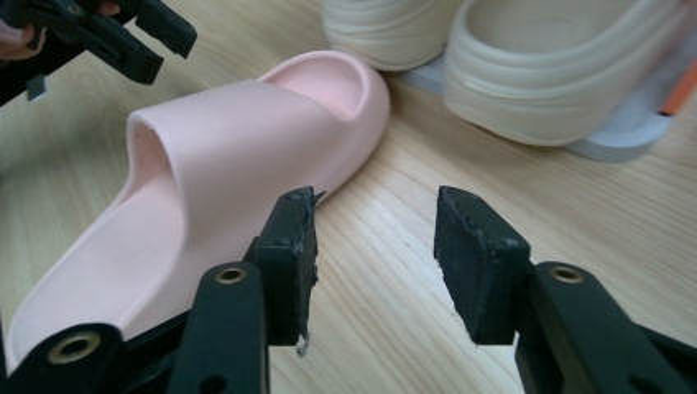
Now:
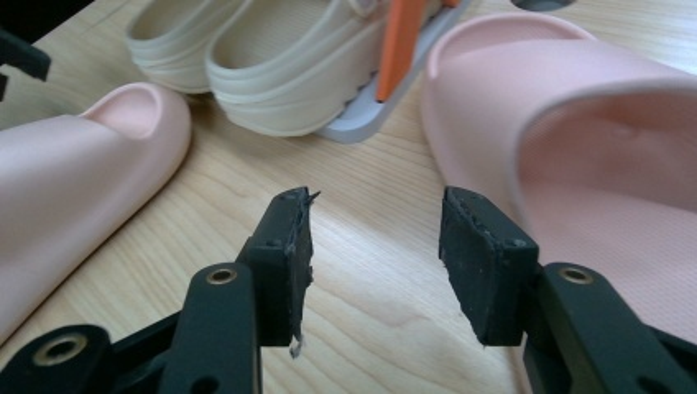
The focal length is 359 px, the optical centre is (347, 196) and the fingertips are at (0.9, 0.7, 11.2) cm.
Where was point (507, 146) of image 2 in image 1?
out of view
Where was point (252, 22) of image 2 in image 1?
out of view
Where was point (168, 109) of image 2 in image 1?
[374, 87]
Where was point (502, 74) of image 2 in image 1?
out of view
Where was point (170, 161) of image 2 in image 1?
[367, 151]
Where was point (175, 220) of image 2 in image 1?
[366, 222]
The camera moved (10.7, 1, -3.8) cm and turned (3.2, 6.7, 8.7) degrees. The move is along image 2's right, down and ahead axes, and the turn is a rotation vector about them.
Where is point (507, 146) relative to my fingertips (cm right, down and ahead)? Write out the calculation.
In image 1: out of view, so can't triangulate
Depth: about 12.7 cm
Right of the camera = (x - centre x) * depth / focal length = (507 - 347) * 12.7 / 359 = 5.7 cm
Down from the camera = (y - centre y) * depth / focal length = (146 - 196) * 12.7 / 359 = -1.8 cm
Offset = (right, down, depth) - fingertips = (5.7, -1.8, 12.7) - (0.9, 0.7, 11.2) = (4.8, -2.5, 1.5) cm
Would closing now pinch that exact spot? no
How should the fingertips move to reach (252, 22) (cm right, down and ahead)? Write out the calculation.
In image 1: out of view, so can't triangulate
Depth: about 24.4 cm
Right of the camera: about -6.5 cm
Down from the camera: about -12.0 cm
Offset = (right, down, depth) - fingertips = (-6.5, -12.0, 24.4) - (0.9, 0.7, 11.2) = (-7.4, -12.7, 13.2) cm
Would closing now pinch that exact spot? no
